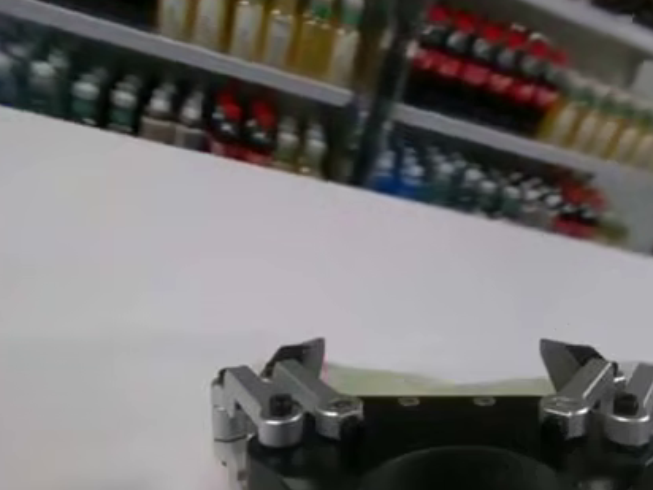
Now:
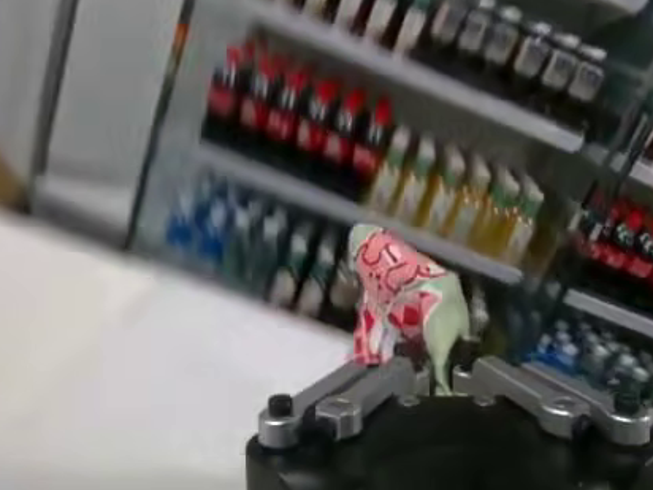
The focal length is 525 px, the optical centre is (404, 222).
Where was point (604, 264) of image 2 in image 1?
[438, 73]
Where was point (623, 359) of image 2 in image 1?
[470, 174]
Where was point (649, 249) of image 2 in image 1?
[481, 54]
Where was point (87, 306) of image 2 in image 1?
out of view
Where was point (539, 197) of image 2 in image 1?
[359, 3]
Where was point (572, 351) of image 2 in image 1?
[417, 172]
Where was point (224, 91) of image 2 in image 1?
out of view
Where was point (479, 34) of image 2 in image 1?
out of view
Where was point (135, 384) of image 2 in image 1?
out of view
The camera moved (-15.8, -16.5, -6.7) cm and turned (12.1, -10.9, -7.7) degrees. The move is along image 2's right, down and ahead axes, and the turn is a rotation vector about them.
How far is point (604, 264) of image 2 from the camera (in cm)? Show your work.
Same point in image 1: (438, 73)
Lens distortion: small
Corrected for the turn = (438, 73) rotated by (-12.1, 10.9, 7.7) degrees = (550, 197)
Disparity in y = 197 - 264 = -67 px
Pixels from centre = 197 - 222 = -25 px
Depth = (focal length * move down - pixels from centre * move ahead) / disparity = (525 * (-16.5) - (-25) * (-6.7)) / (-67) = (-8662.5 - 167.5) / (-67) = -8830 / (-67) = 131.8 cm
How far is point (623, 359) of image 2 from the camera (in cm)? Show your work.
Same point in image 1: (470, 174)
Lens distortion: small
Corrected for the turn = (470, 174) rotated by (-12.1, 10.9, 7.7) degrees = (574, 302)
Disparity in y = 302 - 359 = -57 px
Pixels from centre = 302 - 222 = 80 px
Depth = (focal length * move down - pixels from centre * move ahead) / disparity = (525 * (-16.5) - 80 * (-6.7)) / (-57) = (-8662.5 - (-536)) / (-57) = -8126.5 / (-57) = 142.6 cm
